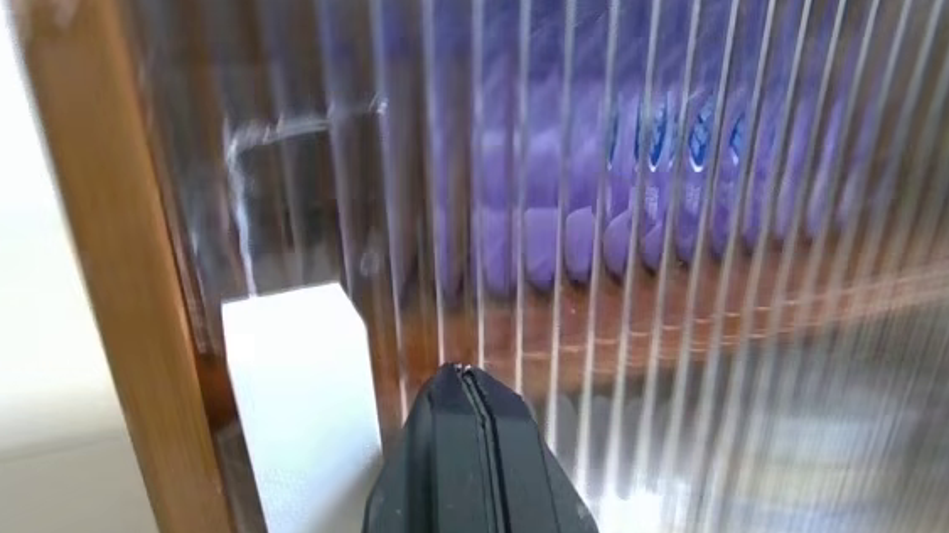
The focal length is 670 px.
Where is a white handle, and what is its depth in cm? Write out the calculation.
Location: (299, 436)
Edge pixels: (256, 481), (380, 456)
Apparent size = √((380 - 256)² + (481 - 456)²) = 126 px
Real size ≈ 1.7 cm
Distance from the camera = focal length · real size / apparent size = 670 · 1.7 / 126 = 9.0 cm
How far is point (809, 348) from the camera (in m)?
0.13
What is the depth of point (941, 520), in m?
0.17
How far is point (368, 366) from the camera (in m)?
0.09
